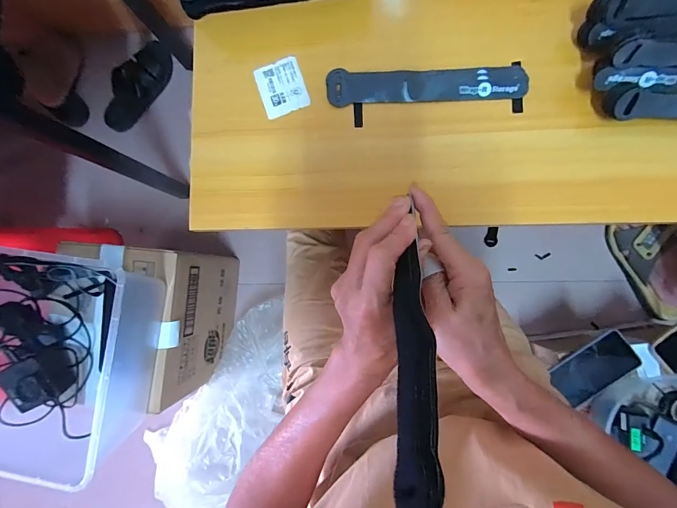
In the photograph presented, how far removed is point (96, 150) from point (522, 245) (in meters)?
0.913

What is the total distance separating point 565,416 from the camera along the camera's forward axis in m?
0.255

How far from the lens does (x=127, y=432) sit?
1134mm

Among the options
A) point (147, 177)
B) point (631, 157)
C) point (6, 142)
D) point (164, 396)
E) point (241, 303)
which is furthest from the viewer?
point (6, 142)

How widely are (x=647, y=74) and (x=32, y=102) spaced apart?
1.220 metres

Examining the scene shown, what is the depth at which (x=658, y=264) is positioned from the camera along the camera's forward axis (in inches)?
28.58

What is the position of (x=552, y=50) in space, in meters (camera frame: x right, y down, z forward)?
(0.219, -0.208, 0.354)

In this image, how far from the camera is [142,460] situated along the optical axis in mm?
1165

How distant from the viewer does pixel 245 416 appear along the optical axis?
30.35 inches

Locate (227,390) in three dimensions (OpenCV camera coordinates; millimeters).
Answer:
(-247, 304, 769)

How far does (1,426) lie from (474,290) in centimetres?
75.6

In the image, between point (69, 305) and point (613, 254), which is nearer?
point (69, 305)

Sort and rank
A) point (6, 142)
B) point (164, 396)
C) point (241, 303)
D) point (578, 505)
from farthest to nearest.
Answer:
point (6, 142), point (241, 303), point (164, 396), point (578, 505)

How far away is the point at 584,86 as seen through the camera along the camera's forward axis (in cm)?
34.4

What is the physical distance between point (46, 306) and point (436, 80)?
725mm

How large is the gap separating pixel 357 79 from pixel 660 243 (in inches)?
29.78

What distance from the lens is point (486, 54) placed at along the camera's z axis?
356 mm

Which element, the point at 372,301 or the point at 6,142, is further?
the point at 6,142

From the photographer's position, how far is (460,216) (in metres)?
0.350

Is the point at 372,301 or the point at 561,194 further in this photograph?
the point at 561,194

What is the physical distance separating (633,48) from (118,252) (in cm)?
72.7

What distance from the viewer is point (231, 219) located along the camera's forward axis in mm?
368

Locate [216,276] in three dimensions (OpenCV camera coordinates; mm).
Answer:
(-270, 51, 767)
